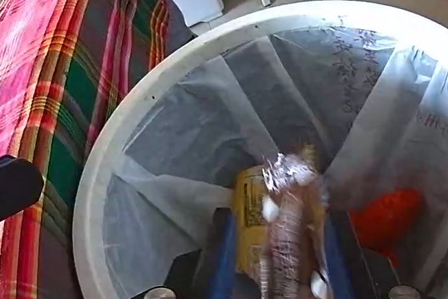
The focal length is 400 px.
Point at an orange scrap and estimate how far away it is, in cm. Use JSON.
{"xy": [387, 215], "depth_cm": 27.8}
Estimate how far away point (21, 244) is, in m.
0.15
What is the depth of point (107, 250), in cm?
19.5
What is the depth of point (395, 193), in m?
0.28
